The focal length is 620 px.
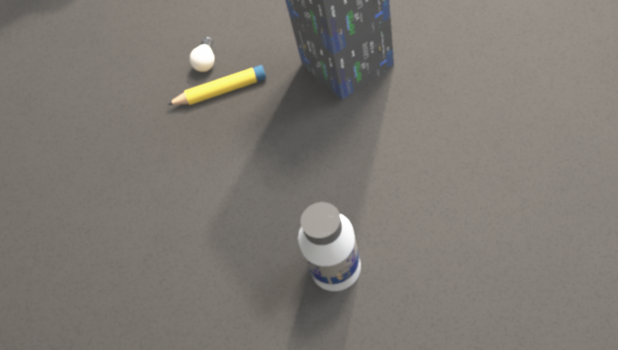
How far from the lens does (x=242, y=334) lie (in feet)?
1.718

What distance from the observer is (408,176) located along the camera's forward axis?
57.6cm

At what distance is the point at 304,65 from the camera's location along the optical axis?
2.190 ft

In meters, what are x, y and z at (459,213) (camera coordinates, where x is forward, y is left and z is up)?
(0.548, -0.133, -0.034)

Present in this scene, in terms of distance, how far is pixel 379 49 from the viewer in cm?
61.3

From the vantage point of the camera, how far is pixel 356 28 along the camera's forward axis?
1.868ft

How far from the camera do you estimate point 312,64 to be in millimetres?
641

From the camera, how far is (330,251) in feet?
1.552

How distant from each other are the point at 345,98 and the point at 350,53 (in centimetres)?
5.8

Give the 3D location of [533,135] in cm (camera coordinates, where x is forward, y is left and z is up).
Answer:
(57.7, -21.1, 3.8)

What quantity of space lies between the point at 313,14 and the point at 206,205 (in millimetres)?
203

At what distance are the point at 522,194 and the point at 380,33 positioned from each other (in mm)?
201

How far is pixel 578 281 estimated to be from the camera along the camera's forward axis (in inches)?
19.61

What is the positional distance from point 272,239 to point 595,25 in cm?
40.1
